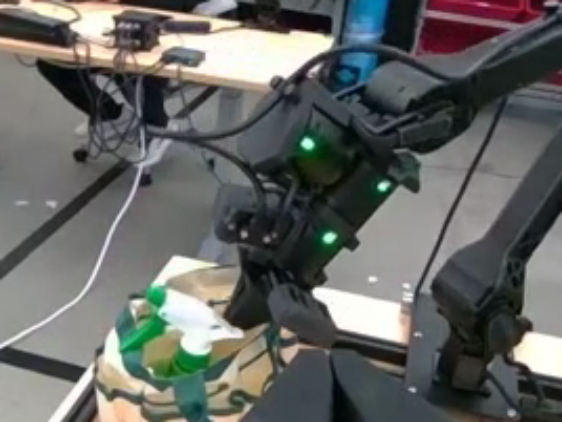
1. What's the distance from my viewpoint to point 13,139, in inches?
133.8
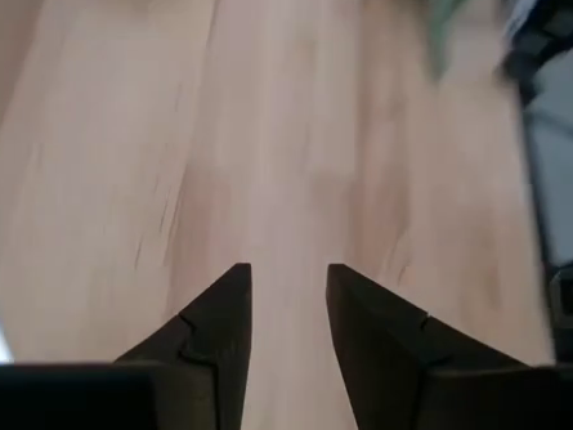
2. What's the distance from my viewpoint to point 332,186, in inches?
12.8
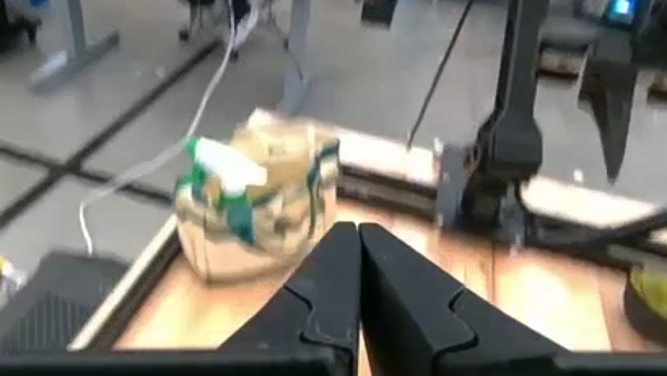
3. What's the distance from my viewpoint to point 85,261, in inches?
33.3
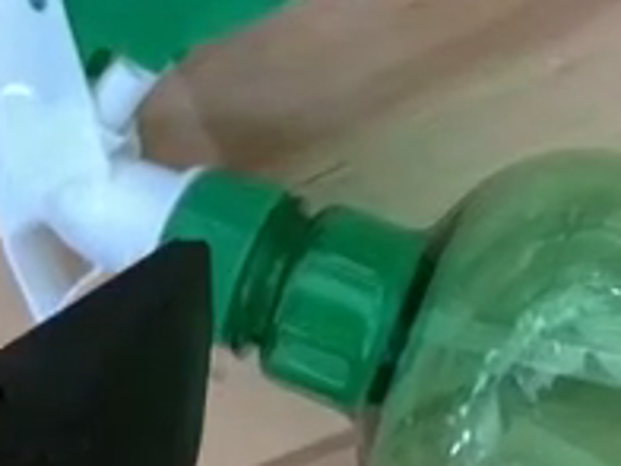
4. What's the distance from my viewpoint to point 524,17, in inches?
7.9
